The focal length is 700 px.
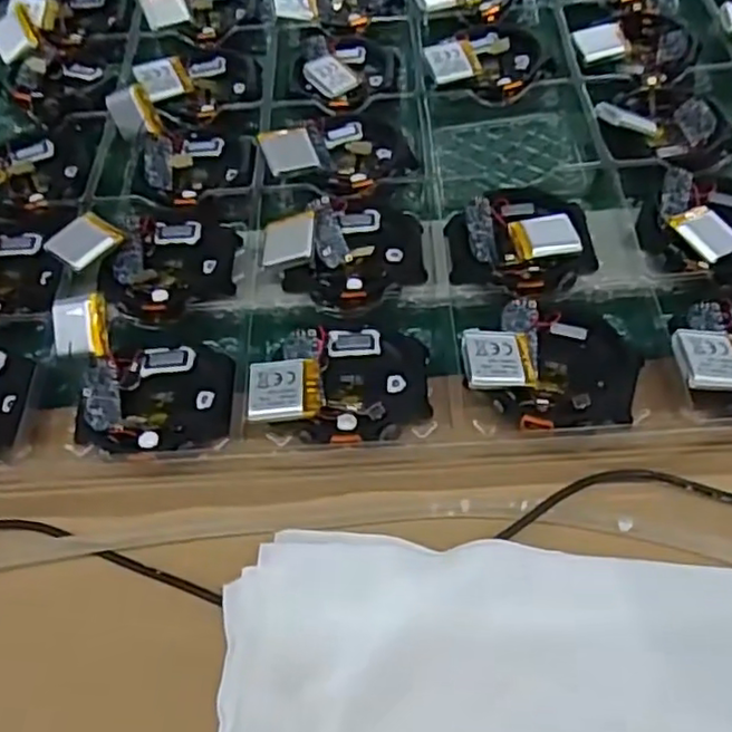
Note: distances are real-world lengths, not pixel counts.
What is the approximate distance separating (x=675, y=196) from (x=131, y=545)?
0.763 feet

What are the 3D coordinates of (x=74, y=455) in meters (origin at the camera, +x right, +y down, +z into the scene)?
(-0.100, 0.031, 0.240)

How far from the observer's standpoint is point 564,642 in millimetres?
196

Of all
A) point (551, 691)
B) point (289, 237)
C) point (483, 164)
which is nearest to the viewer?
point (551, 691)

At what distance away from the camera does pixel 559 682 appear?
19.1 cm

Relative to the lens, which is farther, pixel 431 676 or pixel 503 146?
pixel 503 146

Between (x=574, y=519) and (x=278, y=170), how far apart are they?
7.06 inches

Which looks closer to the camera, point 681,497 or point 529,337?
point 681,497

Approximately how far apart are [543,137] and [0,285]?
23.9 centimetres

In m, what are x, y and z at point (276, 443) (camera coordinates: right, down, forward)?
(-0.030, 0.026, 0.237)

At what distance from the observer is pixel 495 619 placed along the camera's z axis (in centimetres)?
19.9

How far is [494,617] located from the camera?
199mm

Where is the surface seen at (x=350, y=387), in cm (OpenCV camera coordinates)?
(-0.5, 0.8, 24.4)

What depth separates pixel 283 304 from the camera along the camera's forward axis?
272mm

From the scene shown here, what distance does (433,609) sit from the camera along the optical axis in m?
0.201

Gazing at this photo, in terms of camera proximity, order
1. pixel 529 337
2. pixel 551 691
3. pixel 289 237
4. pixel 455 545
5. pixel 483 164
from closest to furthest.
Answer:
pixel 551 691 → pixel 455 545 → pixel 529 337 → pixel 289 237 → pixel 483 164

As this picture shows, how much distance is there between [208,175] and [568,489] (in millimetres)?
205

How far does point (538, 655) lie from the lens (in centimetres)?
19.4

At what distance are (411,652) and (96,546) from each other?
10.5cm

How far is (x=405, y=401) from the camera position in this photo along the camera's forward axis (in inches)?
9.42

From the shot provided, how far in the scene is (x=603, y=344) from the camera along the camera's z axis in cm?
24.1

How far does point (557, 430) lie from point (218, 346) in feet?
0.405

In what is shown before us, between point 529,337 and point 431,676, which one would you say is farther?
point 529,337
